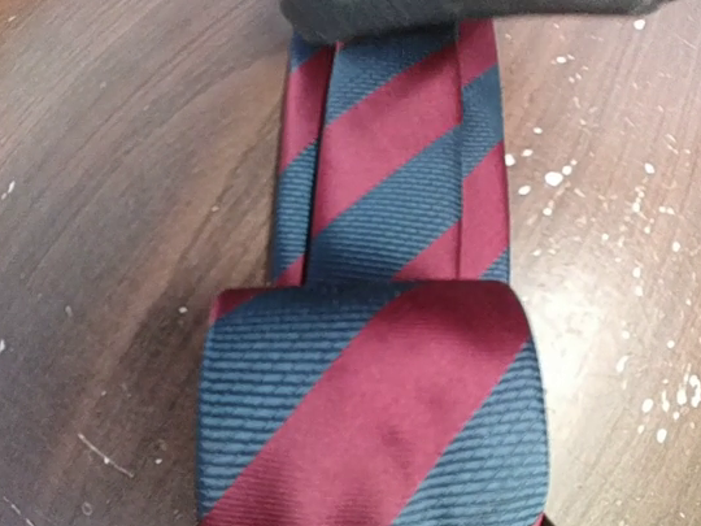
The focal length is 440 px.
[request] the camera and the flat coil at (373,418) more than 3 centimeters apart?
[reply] yes
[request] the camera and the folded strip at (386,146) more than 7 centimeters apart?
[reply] yes
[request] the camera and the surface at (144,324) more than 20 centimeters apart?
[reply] no
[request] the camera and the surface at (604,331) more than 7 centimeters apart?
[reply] yes
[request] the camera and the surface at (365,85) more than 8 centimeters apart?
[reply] yes
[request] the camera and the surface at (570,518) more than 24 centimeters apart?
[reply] no
